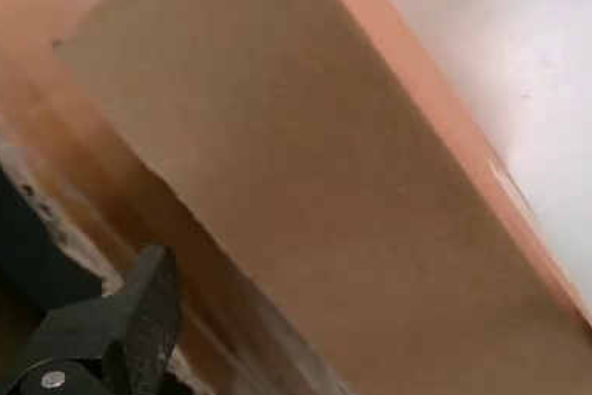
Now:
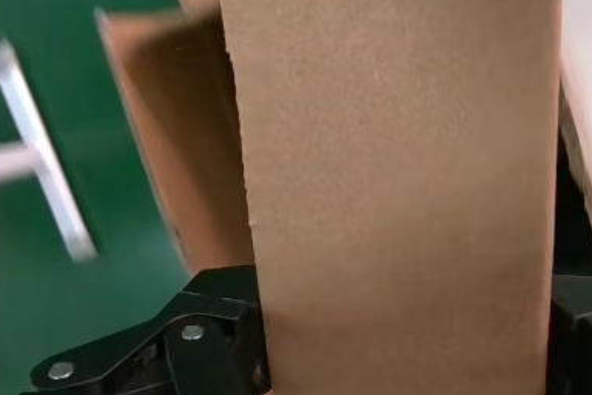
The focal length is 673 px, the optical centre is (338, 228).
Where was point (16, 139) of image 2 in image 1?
out of view
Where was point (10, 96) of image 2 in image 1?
out of view
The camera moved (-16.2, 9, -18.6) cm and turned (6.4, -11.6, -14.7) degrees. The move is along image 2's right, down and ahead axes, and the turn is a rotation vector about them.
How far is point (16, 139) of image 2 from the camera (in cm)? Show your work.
Same point in image 1: out of view, so can't triangulate
Depth by eye: about 146.1 cm
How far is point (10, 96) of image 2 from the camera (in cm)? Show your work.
Same point in image 1: out of view, so can't triangulate
Depth by eye: about 143.2 cm
